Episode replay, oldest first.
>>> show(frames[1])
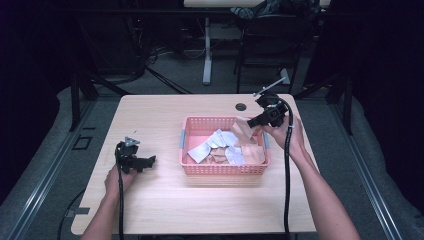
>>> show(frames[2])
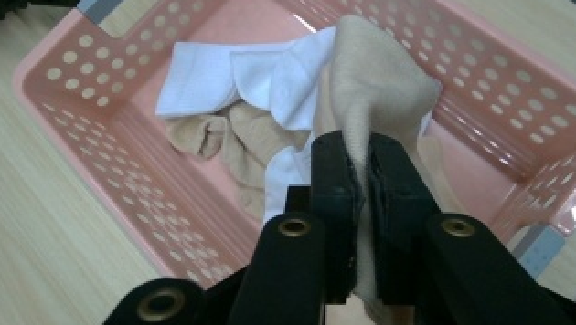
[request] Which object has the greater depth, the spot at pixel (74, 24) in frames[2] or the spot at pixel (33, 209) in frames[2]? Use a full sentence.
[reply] Between the spot at pixel (33, 209) in frames[2] and the spot at pixel (74, 24) in frames[2], the one that lies farther from the camera is the spot at pixel (33, 209) in frames[2].
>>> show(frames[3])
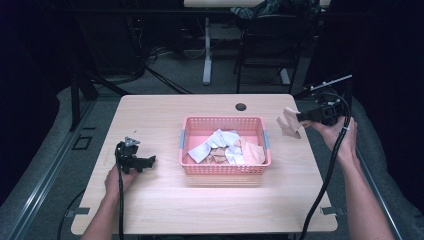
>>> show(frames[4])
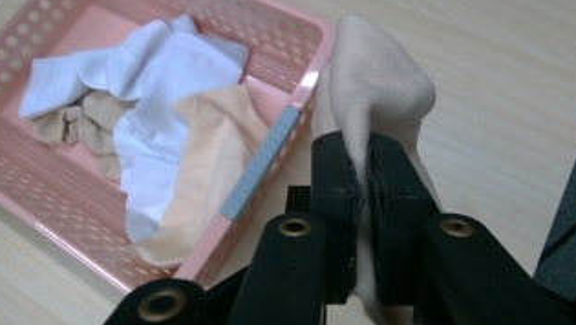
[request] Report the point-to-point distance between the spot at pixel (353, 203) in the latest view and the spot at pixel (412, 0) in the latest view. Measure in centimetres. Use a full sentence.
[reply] The spot at pixel (353, 203) in the latest view and the spot at pixel (412, 0) in the latest view sit about 33.0 cm from each other.
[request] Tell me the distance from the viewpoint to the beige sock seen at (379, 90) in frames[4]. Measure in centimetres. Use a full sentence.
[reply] The camera is separated from the beige sock seen at (379, 90) in frames[4] by 11.8 cm.
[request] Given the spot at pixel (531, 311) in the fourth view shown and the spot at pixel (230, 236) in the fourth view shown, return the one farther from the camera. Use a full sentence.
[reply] As for the spot at pixel (531, 311) in the fourth view shown and the spot at pixel (230, 236) in the fourth view shown, the farther away is the spot at pixel (230, 236) in the fourth view shown.
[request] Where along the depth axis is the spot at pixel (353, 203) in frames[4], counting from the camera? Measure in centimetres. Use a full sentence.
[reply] The spot at pixel (353, 203) in frames[4] has a depth from the camera of 8.0 cm.
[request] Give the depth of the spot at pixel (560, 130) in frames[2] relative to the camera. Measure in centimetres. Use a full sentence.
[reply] Seen from the camera, the spot at pixel (560, 130) in frames[2] lies at a depth of 21.2 cm.
